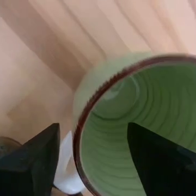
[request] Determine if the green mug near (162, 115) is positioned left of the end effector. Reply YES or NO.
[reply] NO
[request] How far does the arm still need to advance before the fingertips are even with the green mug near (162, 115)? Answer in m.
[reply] 0.019
